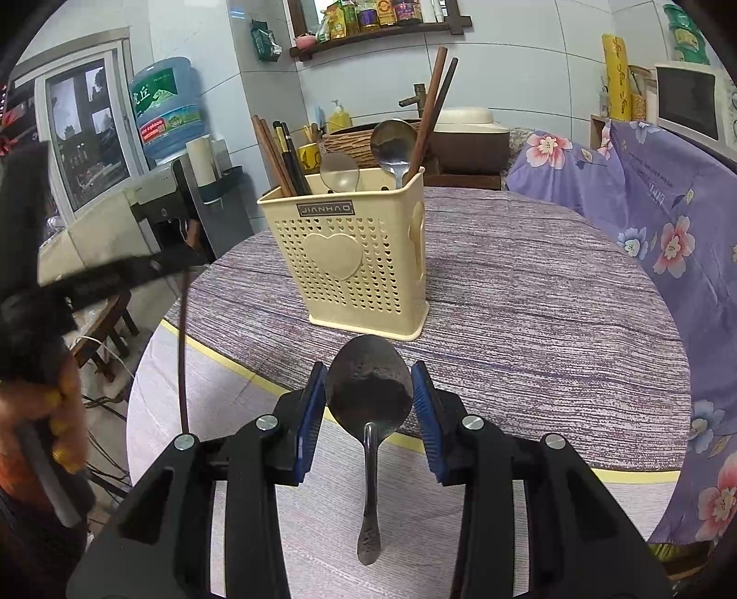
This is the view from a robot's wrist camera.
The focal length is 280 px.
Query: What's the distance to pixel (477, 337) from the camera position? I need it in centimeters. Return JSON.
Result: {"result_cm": 26.7}
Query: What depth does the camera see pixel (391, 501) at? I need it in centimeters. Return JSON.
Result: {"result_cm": 16.2}
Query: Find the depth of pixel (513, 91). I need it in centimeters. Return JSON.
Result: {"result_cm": 80.2}
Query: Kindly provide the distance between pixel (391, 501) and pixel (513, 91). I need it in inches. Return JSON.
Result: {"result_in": 50.9}
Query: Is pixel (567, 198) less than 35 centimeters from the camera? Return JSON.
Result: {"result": false}
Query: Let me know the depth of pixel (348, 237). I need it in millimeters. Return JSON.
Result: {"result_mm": 223}
